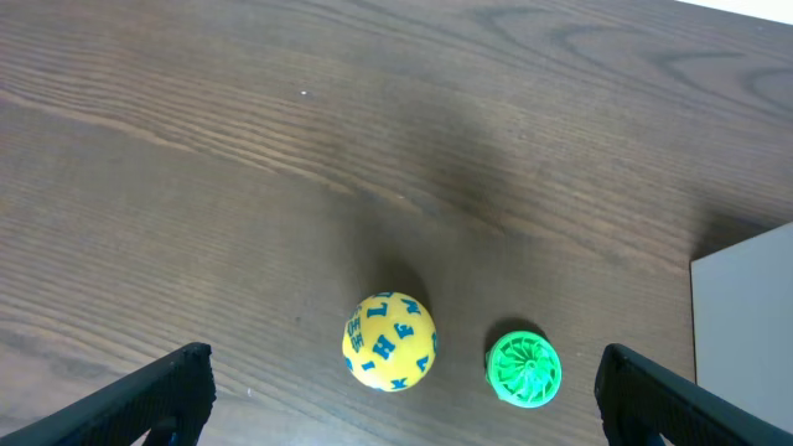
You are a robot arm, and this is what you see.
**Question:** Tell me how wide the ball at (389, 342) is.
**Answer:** I'd put it at 6.2 cm.

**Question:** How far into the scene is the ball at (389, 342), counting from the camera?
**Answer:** Roughly 25.1 cm.

